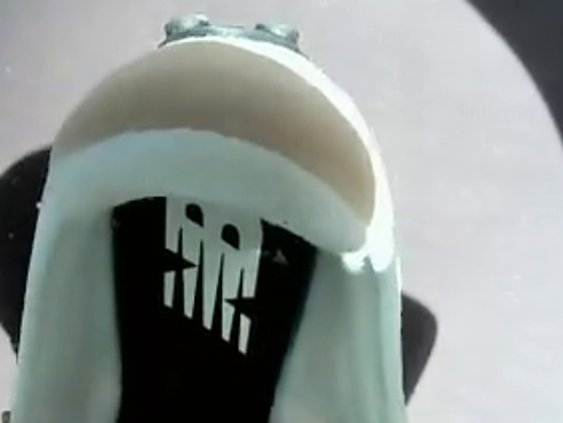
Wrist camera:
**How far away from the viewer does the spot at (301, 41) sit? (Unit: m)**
0.160 metres.

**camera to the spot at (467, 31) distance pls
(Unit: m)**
0.165 metres.

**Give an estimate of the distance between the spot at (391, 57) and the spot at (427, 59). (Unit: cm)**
1.6 centimetres.

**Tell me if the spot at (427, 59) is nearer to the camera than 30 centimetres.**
Yes.

